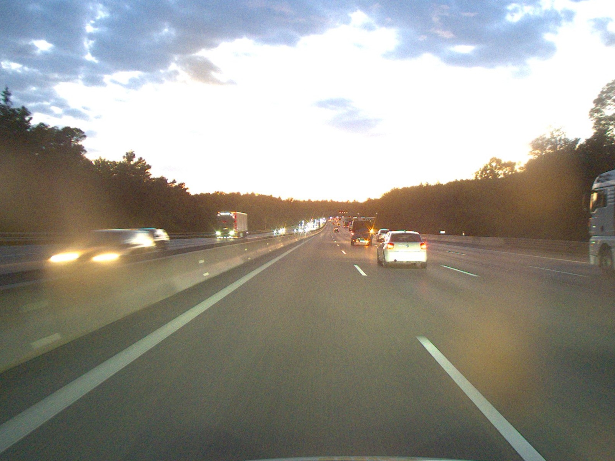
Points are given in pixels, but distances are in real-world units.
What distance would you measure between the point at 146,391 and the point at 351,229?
2209 inches

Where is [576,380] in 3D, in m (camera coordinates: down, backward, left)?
(1.46, -6.24, -2.75)

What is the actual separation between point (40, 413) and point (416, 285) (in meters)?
12.6

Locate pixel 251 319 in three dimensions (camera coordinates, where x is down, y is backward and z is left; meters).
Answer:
(1.41, -10.43, 0.93)

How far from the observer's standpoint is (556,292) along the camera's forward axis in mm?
14734

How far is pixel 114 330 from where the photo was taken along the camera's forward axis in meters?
9.23

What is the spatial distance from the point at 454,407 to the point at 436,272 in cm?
1697

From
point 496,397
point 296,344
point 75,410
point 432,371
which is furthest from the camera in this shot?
point 296,344

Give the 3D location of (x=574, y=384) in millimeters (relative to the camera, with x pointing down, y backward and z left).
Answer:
(1460, -6058, -2647)

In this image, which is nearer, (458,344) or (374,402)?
(374,402)

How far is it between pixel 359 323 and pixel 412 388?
158 inches

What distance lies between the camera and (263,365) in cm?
700

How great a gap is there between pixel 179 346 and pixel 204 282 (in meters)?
9.19

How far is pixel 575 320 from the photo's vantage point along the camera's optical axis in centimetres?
1031

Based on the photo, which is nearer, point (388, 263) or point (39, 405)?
point (39, 405)

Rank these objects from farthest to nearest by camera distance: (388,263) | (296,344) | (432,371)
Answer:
(388,263) > (296,344) > (432,371)

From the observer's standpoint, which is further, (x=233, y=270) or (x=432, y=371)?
(x=233, y=270)

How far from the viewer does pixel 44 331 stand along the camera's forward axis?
25.3 feet

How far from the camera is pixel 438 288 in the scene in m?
16.0

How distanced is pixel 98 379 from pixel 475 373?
12.8 feet

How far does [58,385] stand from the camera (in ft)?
20.0

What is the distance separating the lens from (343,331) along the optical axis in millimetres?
9213

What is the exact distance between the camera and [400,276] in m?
19.9
